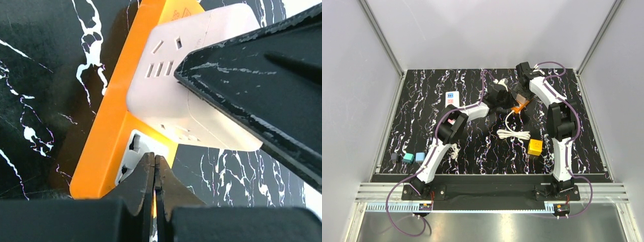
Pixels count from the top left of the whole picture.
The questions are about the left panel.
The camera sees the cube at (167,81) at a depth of 117 millimetres.
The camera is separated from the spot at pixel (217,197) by 267 millimetres.
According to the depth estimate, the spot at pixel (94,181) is 132 millimetres from the camera.
